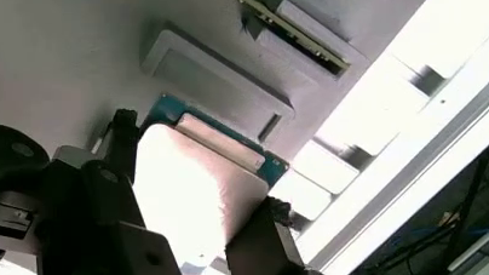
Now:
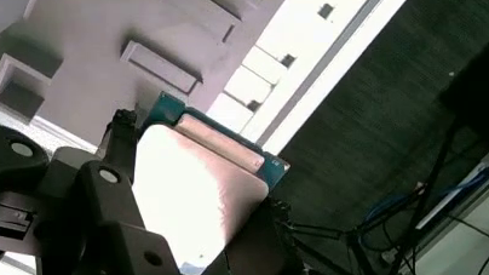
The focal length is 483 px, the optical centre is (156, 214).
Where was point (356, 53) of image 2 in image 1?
[475, 151]
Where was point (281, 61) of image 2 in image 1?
[349, 160]
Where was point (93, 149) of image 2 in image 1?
out of view
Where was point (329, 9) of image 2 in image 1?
[439, 82]
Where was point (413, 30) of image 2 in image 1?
hidden
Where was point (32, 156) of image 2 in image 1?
on the gripper
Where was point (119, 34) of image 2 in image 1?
[81, 122]
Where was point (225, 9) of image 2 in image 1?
[265, 86]
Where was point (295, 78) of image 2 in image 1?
[371, 185]
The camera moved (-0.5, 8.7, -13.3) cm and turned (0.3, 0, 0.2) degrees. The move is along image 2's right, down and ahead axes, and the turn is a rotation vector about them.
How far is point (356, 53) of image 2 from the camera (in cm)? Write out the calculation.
Match in image 1: (475, 151)
Lens distortion: small
Without the rotation = (475, 151) rotated by (-0.3, 0, -0.2) degrees = (475, 152)
Disparity in x = 475 − 356 = 119 px
Pixels from centre = 475 − 156 = 319 px
Depth = (focal length × move right − pixels from centre × move ahead) ÷ disparity = (483 × (-0.5) − 319 × (-13.3)) ÷ 119 = (-241.5 − (-4242.7)) ÷ 119 = 4001.2 ÷ 119 = 33.6 cm
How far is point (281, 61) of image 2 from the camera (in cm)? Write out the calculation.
Match in image 1: (349, 160)
Lens distortion: small
Without the rotation = (349, 160) rotated by (-0.3, 0, -0.2) degrees = (349, 162)
Disparity in y = 162 − 61 = 101 px
Pixels from centre = 162 − 214 = -52 px
Depth = (focal length × move down − pixels from centre × move ahead) ÷ disparity = (483 × 8.7 − (-52) × (-13.3)) ÷ 101 = (4202.1 − 691.6) ÷ 101 = 3510.5 ÷ 101 = 34.8 cm
